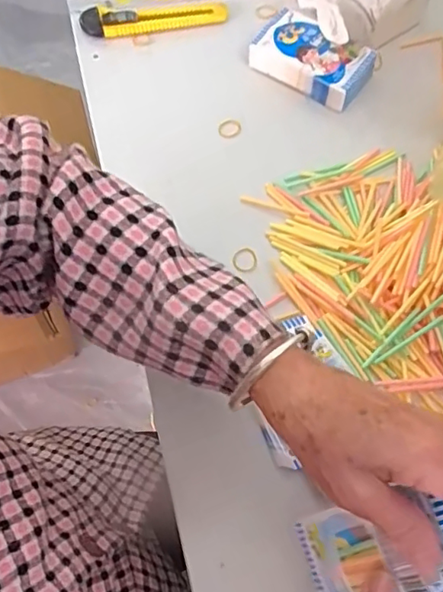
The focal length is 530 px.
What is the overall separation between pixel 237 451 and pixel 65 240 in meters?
0.181

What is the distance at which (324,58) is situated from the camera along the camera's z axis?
1.805 ft

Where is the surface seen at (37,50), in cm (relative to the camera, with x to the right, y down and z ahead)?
(-51.3, -65.5, 162.6)

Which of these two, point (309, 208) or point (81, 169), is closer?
point (81, 169)

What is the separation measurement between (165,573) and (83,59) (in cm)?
49.4

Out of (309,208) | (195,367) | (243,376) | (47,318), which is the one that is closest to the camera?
(243,376)

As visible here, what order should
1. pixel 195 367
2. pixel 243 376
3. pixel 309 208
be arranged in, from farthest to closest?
pixel 309 208, pixel 195 367, pixel 243 376

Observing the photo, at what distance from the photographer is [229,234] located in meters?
0.468

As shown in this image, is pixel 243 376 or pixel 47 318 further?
pixel 47 318

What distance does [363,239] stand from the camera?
0.448 m

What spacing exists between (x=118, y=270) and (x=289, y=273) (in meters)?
0.188

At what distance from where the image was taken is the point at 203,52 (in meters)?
0.588

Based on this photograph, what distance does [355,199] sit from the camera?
1.607ft

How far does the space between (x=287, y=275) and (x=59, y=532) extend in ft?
0.867

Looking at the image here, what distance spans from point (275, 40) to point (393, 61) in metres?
0.131

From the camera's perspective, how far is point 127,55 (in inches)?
23.01

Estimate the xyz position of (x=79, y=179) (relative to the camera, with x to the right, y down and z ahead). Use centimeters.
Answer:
(-7.7, -5.9, 30.2)

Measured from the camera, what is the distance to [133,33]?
58.6 cm

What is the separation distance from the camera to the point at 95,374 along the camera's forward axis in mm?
1083

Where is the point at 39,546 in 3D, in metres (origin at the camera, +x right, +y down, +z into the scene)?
(-0.096, 0.131, 0.258)

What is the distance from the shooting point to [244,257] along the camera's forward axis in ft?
1.497

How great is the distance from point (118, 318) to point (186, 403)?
0.322 ft

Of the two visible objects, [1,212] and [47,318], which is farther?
[47,318]
